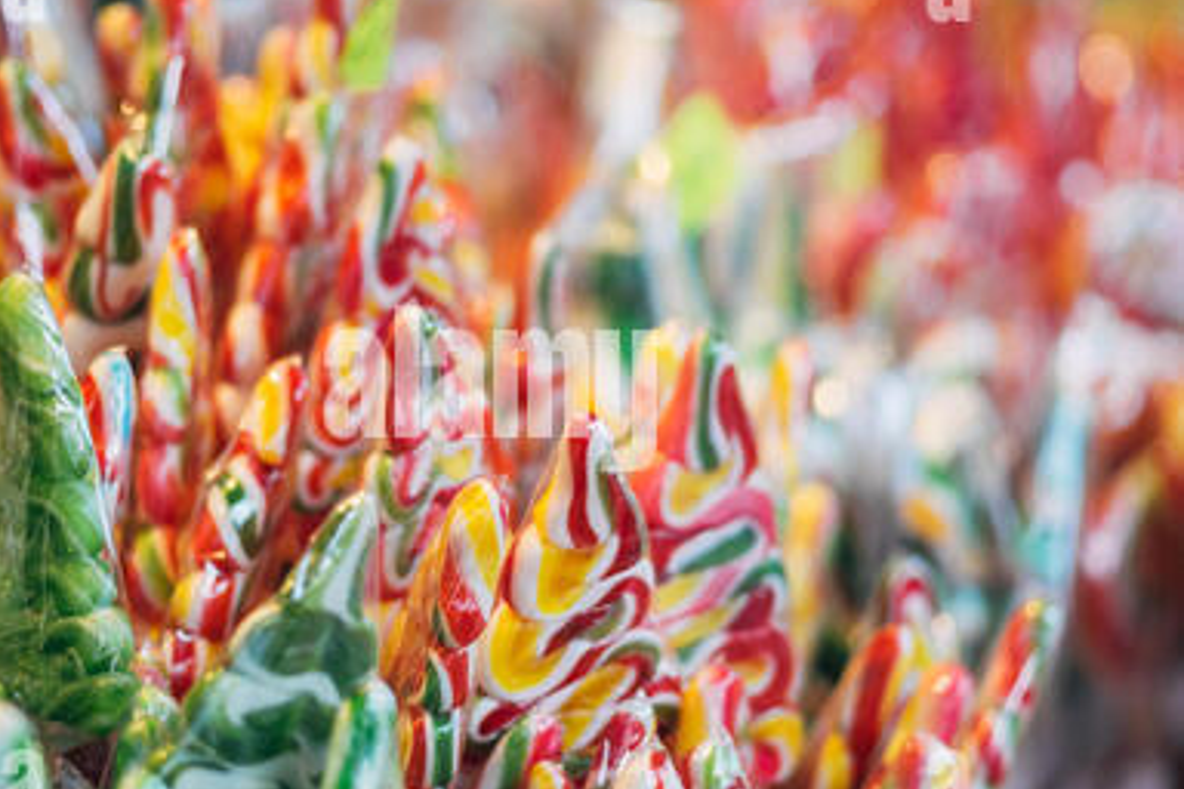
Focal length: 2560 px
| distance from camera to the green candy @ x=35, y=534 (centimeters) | 52.6 |
